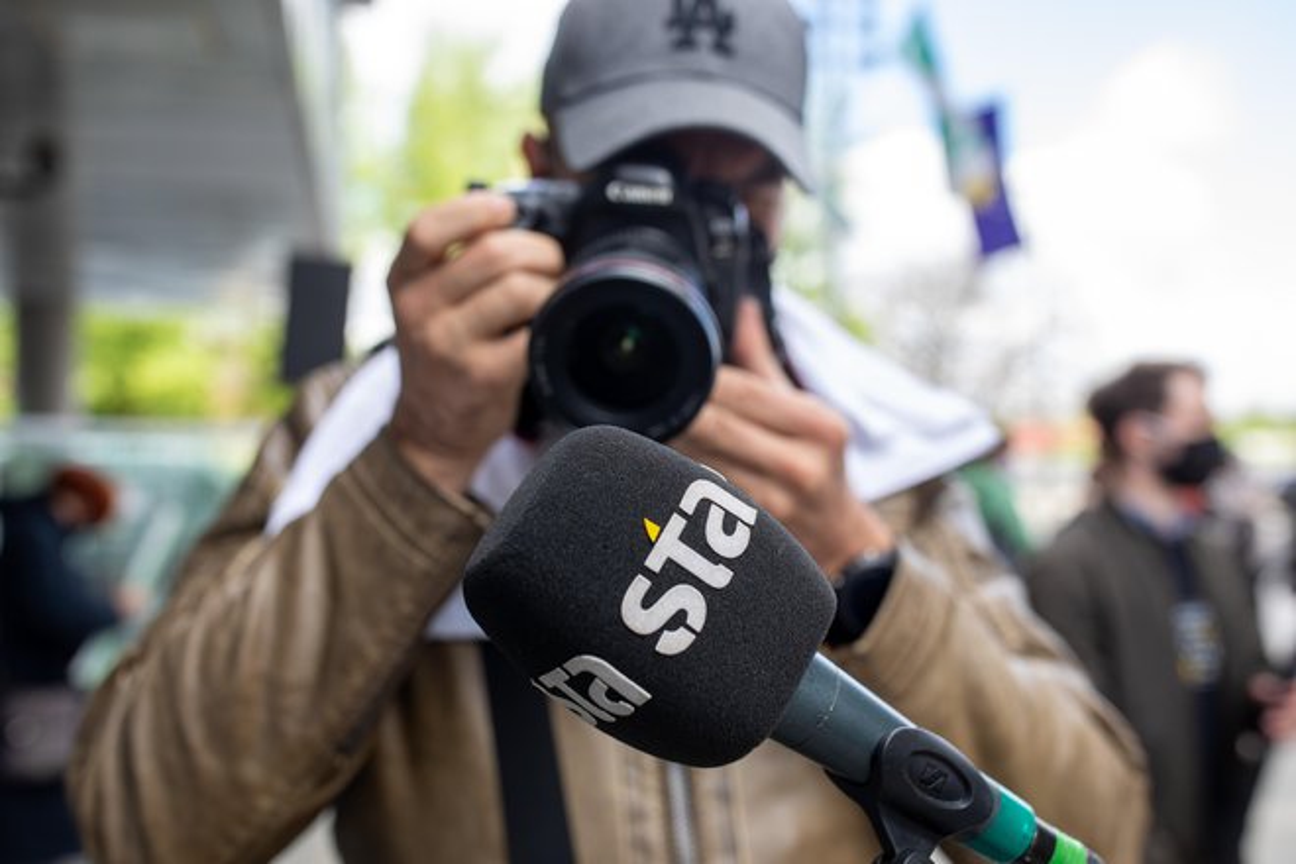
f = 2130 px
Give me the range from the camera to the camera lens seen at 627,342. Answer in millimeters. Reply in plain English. I'd say 1000mm.
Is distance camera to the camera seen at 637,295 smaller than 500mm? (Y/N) N
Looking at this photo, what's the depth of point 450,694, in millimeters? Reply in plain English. About 1058mm.
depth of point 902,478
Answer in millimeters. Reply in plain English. I'd estimate 1123mm.
